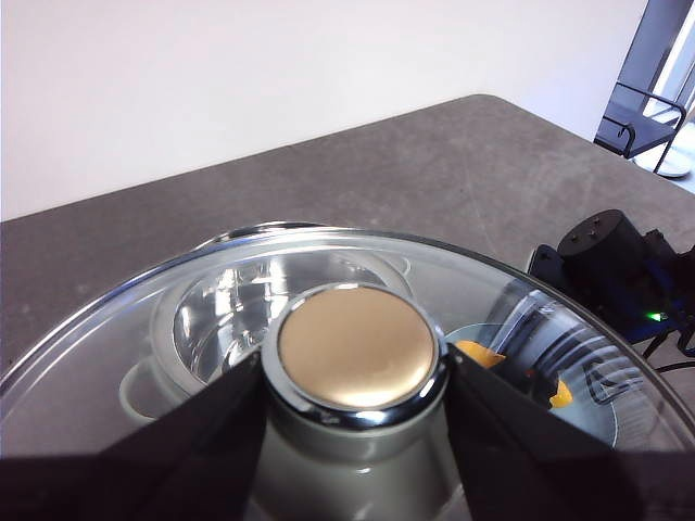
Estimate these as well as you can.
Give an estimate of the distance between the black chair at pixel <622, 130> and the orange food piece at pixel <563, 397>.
77.6 in
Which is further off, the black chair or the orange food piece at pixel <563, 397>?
the black chair
